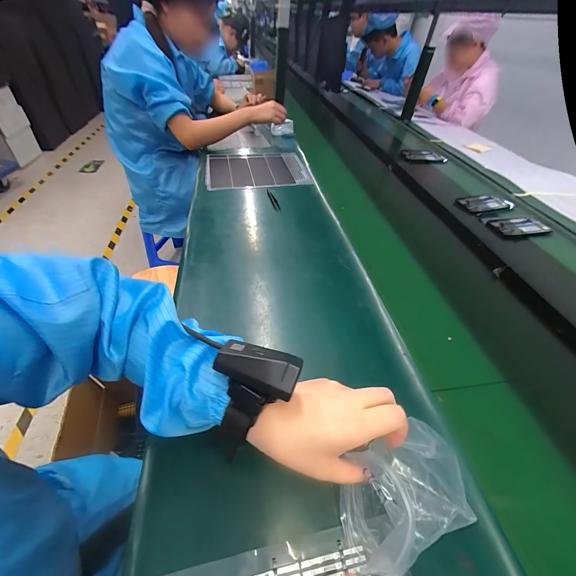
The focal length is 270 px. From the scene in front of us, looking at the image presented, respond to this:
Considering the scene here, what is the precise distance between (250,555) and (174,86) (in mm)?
1172

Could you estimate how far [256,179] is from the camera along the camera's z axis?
0.998m

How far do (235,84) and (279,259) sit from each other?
175.9cm

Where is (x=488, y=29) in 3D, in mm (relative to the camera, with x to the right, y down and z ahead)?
(1029, -1330, 1398)

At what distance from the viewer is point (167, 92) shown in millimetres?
843

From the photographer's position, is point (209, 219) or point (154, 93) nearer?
point (209, 219)

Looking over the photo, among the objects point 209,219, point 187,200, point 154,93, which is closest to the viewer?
point 209,219

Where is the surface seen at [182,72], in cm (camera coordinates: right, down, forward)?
(-39.0, -80.0, 100.7)

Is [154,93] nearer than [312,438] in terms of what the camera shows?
No

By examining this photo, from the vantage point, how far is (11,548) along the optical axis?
19.0 centimetres

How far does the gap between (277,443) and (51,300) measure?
23.0 cm

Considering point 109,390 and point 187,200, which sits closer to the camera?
point 109,390

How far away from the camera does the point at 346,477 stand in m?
0.240

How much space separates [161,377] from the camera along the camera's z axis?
24.6cm

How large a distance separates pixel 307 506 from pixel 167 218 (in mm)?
1166

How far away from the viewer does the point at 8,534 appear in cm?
19.1

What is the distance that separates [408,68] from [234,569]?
2.790 metres

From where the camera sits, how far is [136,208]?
6.164 feet

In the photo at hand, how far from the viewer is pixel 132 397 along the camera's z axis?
950 millimetres

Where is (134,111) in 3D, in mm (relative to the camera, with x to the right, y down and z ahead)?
(-521, -598, 922)

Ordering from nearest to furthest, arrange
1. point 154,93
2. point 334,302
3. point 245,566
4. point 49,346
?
point 49,346, point 245,566, point 334,302, point 154,93

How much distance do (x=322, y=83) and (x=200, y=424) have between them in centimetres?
213.8

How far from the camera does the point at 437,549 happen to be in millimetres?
270
